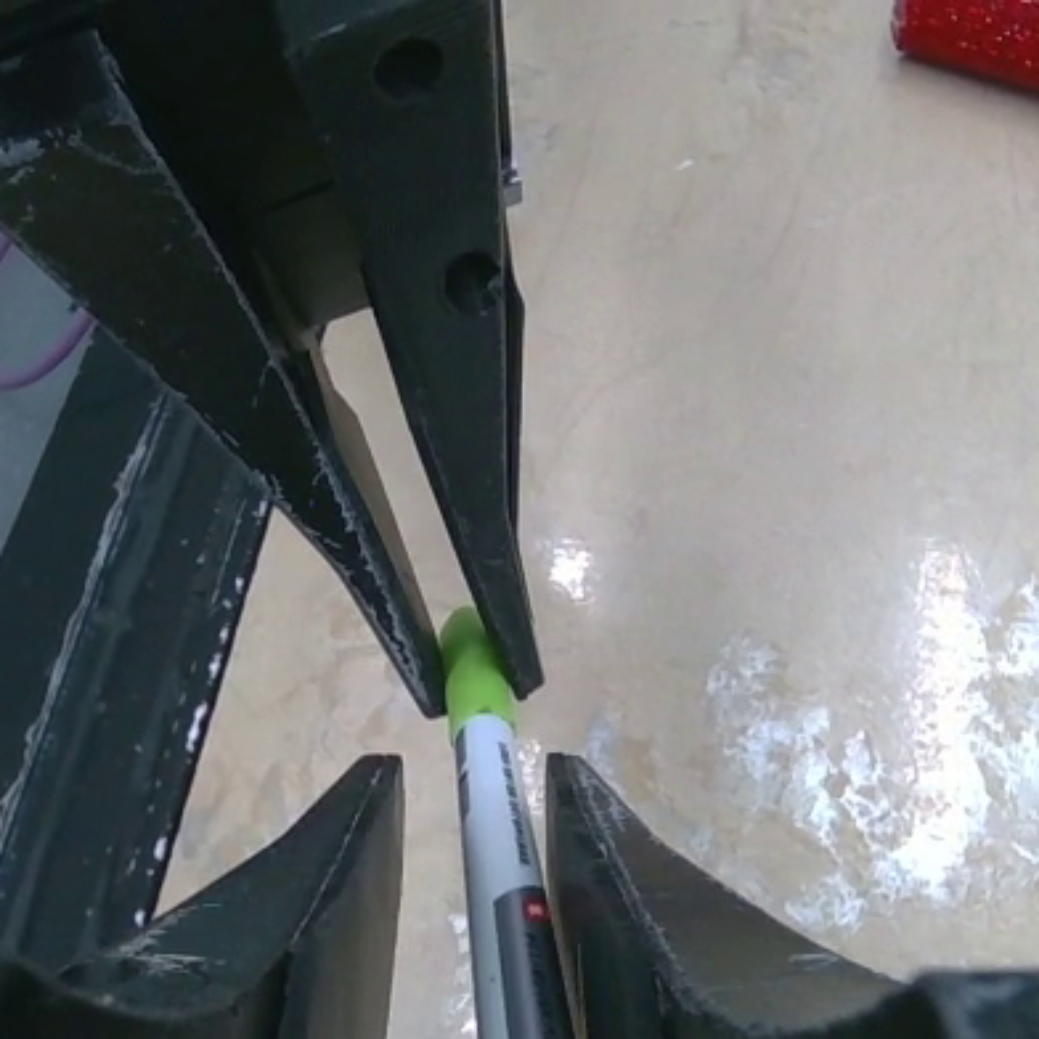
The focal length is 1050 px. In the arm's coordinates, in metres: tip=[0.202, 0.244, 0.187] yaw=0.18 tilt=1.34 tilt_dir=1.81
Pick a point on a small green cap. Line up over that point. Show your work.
Small green cap: at (478, 690)
Going straight down, the gripper lands at: (469, 777)
Gap right in the image: about -0.002 m
Gap up in the image: about 0.021 m
Image right, in the arm's axes = (cos(yaw), sin(yaw)) = (cos(0.18), sin(0.18)) = (0.984, 0.179)
Image up, in the arm's axes = (-sin(yaw), cos(yaw)) = (-0.179, 0.984)
Move = gap right * image right + gap up * image up = -0.002 * (0.984, 0.179) + 0.021 * (-0.179, 0.984) = (-0.006, 0.020) m
New position = tip + move = (0.202, 0.244) + (-0.006, 0.020) = (0.196, 0.264) m
Distance to move = sqrt((-0.006)^2 + 0.020^2) = 0.021 m
Lined up before the move (within 0.02 m)? 0.021 >= 0.02, so no
